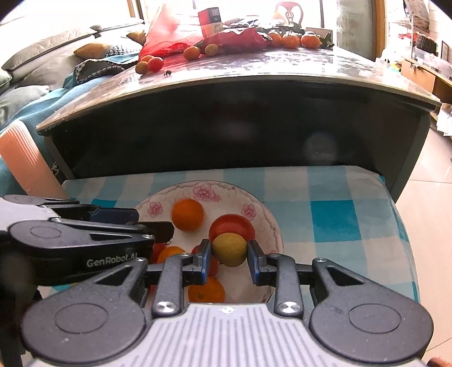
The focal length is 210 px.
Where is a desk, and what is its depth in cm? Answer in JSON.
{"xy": [282, 65], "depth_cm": 20.7}
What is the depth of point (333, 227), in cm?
21.1
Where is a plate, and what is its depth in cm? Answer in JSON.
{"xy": [271, 222], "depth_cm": 19.5}
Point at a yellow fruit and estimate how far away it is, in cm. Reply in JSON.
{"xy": [228, 249], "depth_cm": 13.6}
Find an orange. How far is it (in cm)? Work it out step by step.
Pixel: (187, 214)
Edge pixels: (184, 231), (191, 198)
Size in pixels = √((191 - 184)² + (231 - 198)²) = 34 px
Actual size ≈ 3.7 cm
Distance = focal length · actual size / size in pixels = 210 · 3.7 / 34 = 22.9 cm
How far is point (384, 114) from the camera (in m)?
0.187
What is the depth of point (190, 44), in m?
0.530
